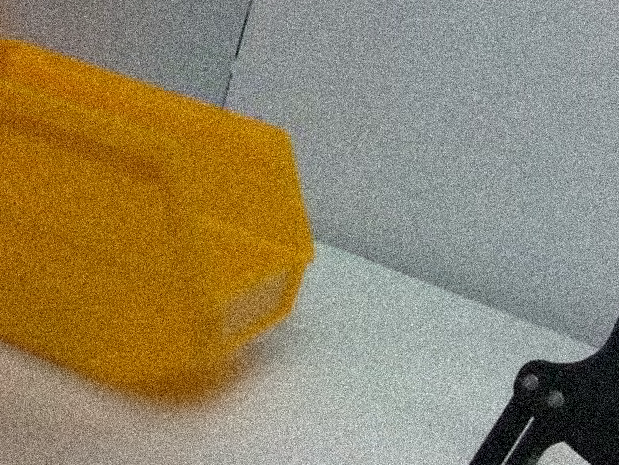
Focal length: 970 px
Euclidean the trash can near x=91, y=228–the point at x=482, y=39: 47.0 cm
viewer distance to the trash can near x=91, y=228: 42.3 cm
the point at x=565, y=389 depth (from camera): 32.1 cm
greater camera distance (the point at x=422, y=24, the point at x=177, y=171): the point at x=422, y=24
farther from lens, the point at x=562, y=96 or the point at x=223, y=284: the point at x=562, y=96
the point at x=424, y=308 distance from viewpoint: 73.2 cm
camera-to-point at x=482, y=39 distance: 79.8 cm
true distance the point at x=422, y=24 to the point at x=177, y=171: 46.1 cm
